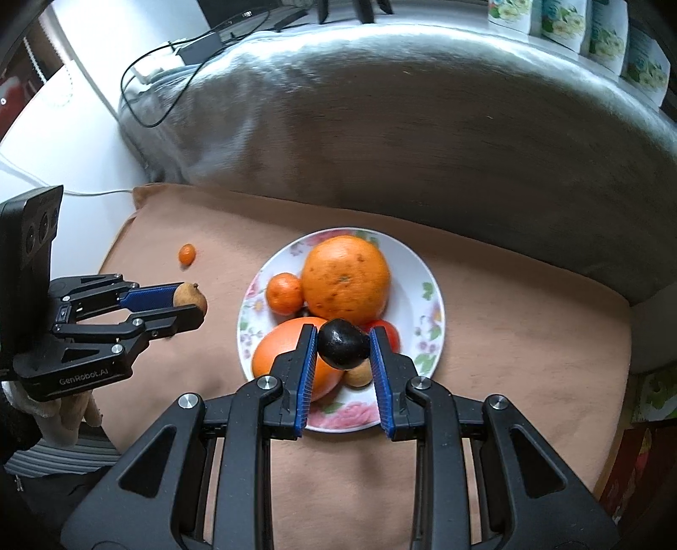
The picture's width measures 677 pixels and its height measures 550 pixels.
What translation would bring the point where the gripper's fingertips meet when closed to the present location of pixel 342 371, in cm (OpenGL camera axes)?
(0.1, -4.1, -5.5)

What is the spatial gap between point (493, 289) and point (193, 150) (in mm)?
370

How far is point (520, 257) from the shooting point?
8.11 inches

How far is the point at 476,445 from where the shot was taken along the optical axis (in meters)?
0.061

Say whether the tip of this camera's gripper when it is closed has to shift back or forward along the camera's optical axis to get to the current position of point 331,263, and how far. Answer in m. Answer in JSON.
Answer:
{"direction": "forward", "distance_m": 0.061}

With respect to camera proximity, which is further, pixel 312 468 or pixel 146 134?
pixel 146 134

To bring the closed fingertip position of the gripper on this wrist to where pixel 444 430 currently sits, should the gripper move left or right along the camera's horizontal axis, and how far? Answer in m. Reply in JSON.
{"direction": "right", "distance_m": 0.027}

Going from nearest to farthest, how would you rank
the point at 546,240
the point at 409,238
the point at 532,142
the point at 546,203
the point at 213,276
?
the point at 532,142
the point at 546,203
the point at 546,240
the point at 409,238
the point at 213,276

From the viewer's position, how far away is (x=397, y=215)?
248 mm

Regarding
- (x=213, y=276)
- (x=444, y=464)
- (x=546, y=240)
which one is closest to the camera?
(x=444, y=464)

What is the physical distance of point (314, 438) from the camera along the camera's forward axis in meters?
0.189

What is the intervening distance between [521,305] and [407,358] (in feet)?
0.552

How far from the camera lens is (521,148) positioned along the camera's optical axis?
12.4 cm

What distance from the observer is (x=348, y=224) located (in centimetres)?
26.9

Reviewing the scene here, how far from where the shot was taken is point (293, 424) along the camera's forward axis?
0.214 ft

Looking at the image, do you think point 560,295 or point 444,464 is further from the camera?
point 560,295

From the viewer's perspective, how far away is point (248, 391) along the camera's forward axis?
71mm

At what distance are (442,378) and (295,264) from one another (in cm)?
17.0

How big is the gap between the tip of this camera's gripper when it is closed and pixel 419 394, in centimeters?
6.1

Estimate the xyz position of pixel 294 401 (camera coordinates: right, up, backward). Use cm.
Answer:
(-1.4, -4.1, -7.2)

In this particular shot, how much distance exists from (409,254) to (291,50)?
7.46 inches

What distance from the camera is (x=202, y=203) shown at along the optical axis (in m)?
0.368

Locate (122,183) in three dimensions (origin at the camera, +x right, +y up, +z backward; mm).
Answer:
(-446, 172, -378)

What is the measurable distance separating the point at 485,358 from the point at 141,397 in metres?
0.400

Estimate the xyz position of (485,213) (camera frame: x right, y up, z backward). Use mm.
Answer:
(120, 45, -190)

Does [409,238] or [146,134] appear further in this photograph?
[146,134]

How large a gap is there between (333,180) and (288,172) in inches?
1.75
